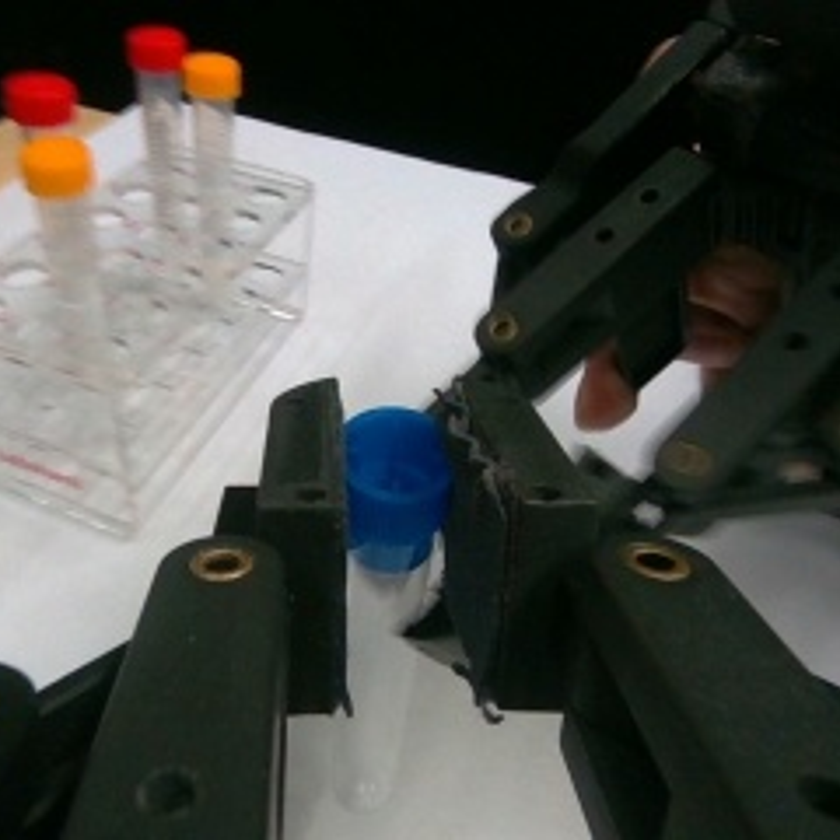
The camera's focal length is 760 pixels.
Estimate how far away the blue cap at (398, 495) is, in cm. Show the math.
Physical size ≈ 2.1 cm
Edges: (395, 407), (402, 568)
Size in pixels = sqrt((402 - 395)^2 + (568 - 407)^2) = 161 px
Distance = focal length * physical size / size in pixels = 760 * 2.1 / 161 = 9.9 cm
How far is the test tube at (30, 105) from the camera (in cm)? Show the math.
Physical size ≈ 2.2 cm
Edges: (5, 105), (75, 105)
Size in pixels = 75 - 5 = 70 px
Distance = focal length * physical size / size in pixels = 760 * 2.2 / 70 = 23.9 cm
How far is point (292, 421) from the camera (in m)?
0.093
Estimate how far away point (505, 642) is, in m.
0.079
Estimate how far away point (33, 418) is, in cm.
27.9
